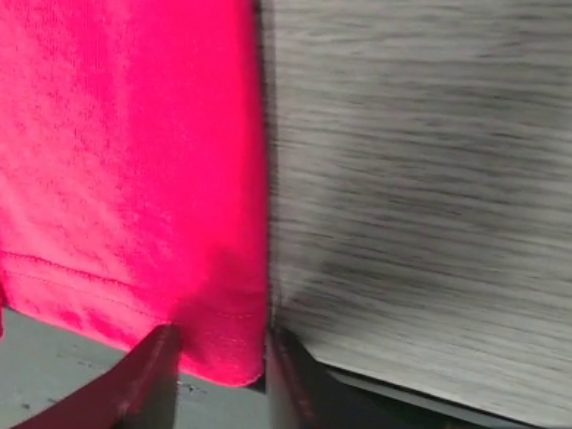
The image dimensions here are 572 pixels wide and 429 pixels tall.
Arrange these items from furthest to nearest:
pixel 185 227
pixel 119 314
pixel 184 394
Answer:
1. pixel 184 394
2. pixel 119 314
3. pixel 185 227

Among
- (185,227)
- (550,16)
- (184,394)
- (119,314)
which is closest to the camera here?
(550,16)

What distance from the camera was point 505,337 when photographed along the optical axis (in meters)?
0.117

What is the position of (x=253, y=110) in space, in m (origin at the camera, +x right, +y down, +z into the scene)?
(-0.006, -0.019, 0.109)

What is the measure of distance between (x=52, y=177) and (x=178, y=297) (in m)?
0.043

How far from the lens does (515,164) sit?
9.8 cm

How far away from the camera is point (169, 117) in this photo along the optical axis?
11.4 cm

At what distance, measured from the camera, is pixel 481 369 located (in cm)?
12.4

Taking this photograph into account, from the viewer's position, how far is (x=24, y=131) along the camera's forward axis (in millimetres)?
133

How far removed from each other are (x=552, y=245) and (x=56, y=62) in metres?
0.101

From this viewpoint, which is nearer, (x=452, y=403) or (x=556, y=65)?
(x=556, y=65)

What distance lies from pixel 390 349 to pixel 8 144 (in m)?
0.104

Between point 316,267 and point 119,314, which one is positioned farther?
point 119,314

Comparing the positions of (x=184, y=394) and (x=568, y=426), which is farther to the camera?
(x=184, y=394)

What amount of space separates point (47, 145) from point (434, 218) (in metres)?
0.088

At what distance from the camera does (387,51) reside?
9.7 cm

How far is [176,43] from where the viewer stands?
0.105 m

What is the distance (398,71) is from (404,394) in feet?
0.259

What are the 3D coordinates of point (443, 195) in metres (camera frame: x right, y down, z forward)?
(0.028, -0.003, 0.106)

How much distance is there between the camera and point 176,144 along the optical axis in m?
0.116

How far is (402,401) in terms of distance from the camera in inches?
5.48

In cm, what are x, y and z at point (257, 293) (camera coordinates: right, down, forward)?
(-0.7, 1.8, 13.2)
